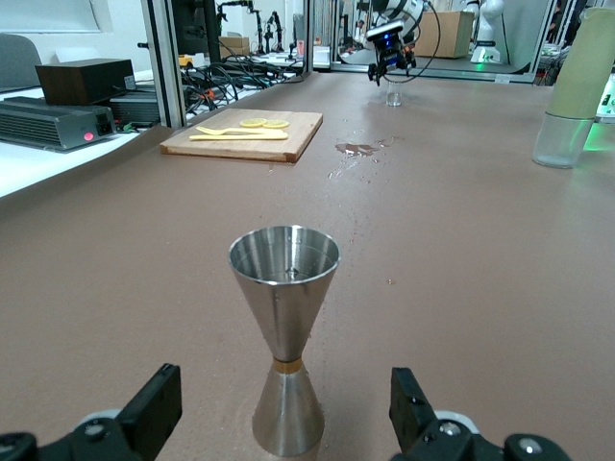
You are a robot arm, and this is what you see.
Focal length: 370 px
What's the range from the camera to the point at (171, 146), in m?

Maybe 0.633 metres.

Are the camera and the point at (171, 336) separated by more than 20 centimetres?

yes

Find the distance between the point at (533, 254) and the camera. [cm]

It's 38.4 centimetres away.

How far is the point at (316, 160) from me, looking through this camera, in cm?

About 62.6 centimetres from the camera.

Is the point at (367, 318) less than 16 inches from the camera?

yes

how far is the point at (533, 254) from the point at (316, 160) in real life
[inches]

I get 14.1 inches.

